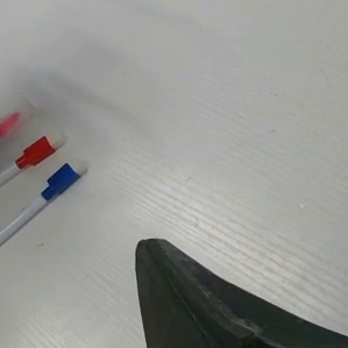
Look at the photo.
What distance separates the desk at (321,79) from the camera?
0.380 m.

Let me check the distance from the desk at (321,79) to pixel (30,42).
0.246 m.

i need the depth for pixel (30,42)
0.449 m.

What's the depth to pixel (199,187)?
0.374 m.

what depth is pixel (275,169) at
0.367 m.

